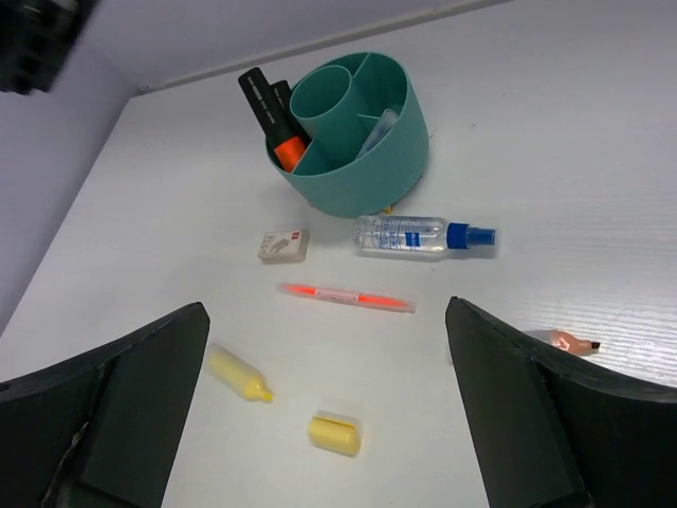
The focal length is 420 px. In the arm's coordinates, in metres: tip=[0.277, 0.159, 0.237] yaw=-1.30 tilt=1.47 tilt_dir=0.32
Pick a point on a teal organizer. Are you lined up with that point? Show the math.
Teal organizer: at (360, 181)
Spot straight below the gripper: (464, 422)
Gap right in the image ≈ -0.040 m
Gap up in the image ≈ 0.189 m
Image right, in the arm's axes = (cos(yaw), sin(yaw)) = (cos(-1.30), sin(-1.30)) = (0.267, -0.964)
Image up, in the arm's axes = (-sin(yaw), cos(yaw)) = (0.964, 0.267)
Move = gap right × image right + gap up × image up = -0.040 × (0.267, -0.964) + 0.189 × (0.964, 0.267) = (0.172, 0.089) m
New position = tip + move = (0.277, 0.159) + (0.172, 0.089) = (0.449, 0.248) m
Distance to move = √(0.172² + 0.089²) = 0.194 m
Lined up (within 0.02 m)? 0.194 ≥ 0.02, so no
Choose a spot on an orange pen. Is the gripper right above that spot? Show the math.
Orange pen: at (347, 297)
Spot straight below the gripper: (464, 422)
Gap right in the image ≈ -0.088 m
Gap up in the image ≈ 0.119 m
Image right, in the arm's axes = (cos(yaw), sin(yaw)) = (cos(-1.30), sin(-1.30)) = (0.267, -0.964)
Image up, in the arm's axes = (-sin(yaw), cos(yaw)) = (0.964, 0.267)
Move = gap right × image right + gap up × image up = -0.088 × (0.267, -0.964) + 0.119 × (0.964, 0.267) = (0.091, 0.117) m
New position = tip + move = (0.277, 0.159) + (0.091, 0.117) = (0.368, 0.276) m
Distance to move = √(0.091² + 0.117²) = 0.148 m
Lined up (within 0.02 m)? 0.148 ≥ 0.02, so no
